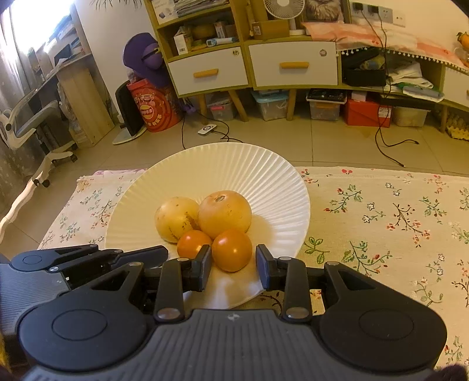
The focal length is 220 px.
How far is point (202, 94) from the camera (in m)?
1.000
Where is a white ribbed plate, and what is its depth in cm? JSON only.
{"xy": [275, 192], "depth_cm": 21.6}
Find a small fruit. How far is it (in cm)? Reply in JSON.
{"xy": [232, 248], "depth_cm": 16.7}
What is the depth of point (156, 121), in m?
1.190
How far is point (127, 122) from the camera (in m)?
1.151
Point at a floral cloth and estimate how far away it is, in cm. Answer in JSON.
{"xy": [398, 226], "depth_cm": 17.7}
